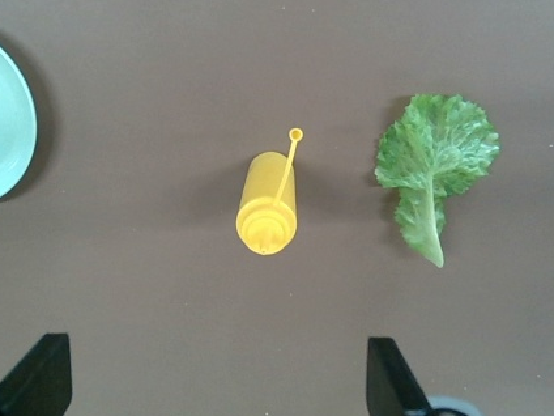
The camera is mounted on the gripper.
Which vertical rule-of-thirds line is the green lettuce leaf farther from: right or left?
left

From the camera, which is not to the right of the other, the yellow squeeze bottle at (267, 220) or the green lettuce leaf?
the yellow squeeze bottle

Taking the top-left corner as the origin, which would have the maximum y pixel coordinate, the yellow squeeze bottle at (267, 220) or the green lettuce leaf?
the yellow squeeze bottle

